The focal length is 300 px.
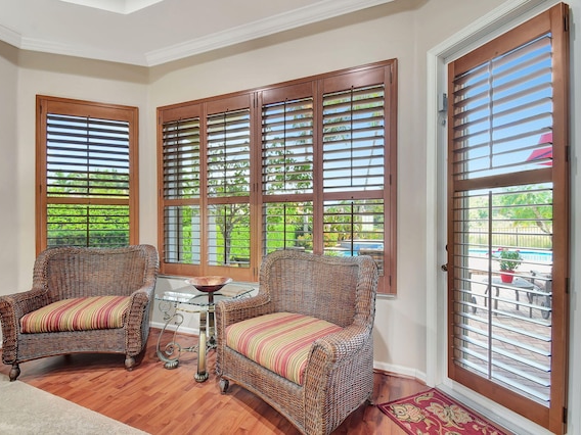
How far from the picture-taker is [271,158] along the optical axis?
9.10 feet

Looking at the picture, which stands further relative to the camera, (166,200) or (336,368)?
(166,200)

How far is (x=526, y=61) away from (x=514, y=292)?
49.4 inches

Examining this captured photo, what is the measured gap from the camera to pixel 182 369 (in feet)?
7.76

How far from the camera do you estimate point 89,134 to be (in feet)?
10.1

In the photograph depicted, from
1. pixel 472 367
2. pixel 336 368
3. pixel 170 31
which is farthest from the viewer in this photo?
pixel 170 31

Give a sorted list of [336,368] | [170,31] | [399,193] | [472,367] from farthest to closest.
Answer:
[170,31] > [399,193] > [472,367] > [336,368]

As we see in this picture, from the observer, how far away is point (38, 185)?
2.91m

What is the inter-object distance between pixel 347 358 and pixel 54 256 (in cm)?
273

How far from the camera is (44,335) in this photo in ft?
7.21

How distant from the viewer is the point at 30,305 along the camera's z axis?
2.31 metres

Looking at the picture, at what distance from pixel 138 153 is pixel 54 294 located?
1.65m

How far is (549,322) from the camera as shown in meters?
1.53

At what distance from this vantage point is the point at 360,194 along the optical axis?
96.2 inches

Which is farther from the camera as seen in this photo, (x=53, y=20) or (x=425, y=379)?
(x=53, y=20)

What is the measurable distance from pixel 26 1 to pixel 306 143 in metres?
2.58

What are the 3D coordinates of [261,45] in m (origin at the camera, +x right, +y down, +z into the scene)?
(-0.28, -1.64, 2.81)

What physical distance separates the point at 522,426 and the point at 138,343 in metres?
2.59

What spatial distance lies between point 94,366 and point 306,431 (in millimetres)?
1925

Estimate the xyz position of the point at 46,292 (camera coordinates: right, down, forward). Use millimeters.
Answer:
(-2133, 656, 2506)

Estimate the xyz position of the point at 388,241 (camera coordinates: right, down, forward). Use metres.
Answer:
(0.76, 0.19, 2.36)

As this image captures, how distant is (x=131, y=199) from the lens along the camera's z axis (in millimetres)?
3289

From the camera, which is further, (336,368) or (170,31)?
(170,31)
